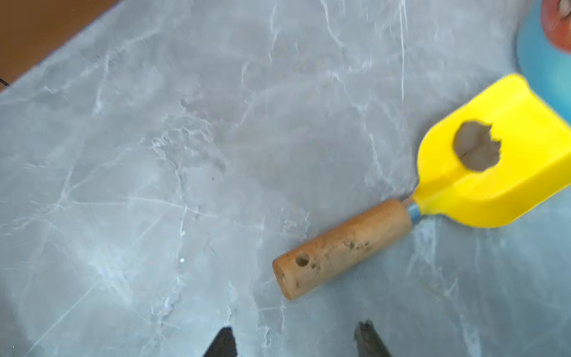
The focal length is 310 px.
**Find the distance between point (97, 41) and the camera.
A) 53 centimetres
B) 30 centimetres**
B

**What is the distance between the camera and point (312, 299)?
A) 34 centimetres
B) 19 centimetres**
B

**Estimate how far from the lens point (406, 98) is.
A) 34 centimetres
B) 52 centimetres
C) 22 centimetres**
C

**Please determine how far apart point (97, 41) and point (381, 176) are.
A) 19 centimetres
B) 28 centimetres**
B

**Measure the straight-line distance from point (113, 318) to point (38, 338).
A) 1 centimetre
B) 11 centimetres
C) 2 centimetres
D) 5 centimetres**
D

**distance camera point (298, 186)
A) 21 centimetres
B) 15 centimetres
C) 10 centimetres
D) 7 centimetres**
A

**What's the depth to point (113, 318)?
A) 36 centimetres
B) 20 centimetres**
B

